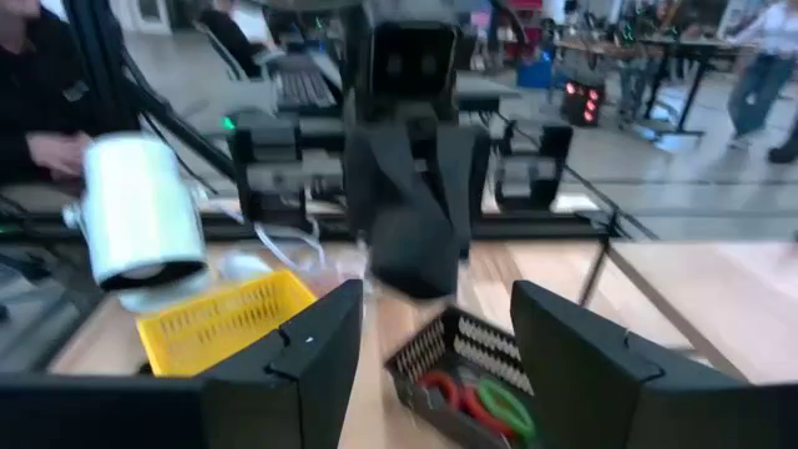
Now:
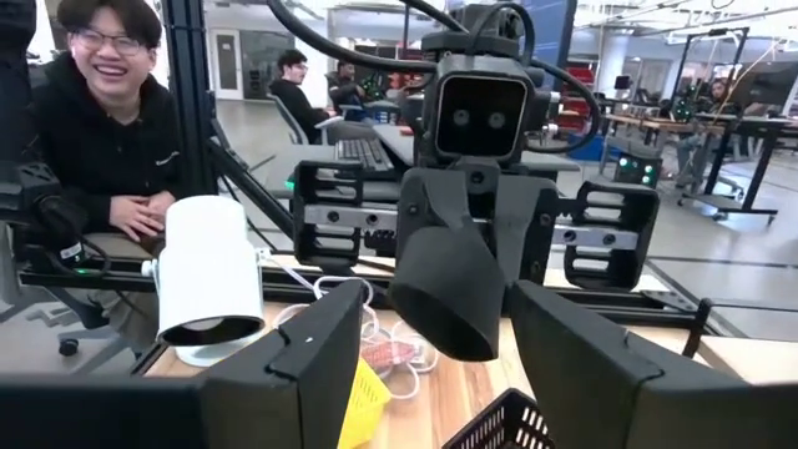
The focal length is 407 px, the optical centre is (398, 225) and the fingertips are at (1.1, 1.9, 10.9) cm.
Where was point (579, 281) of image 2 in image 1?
[507, 204]
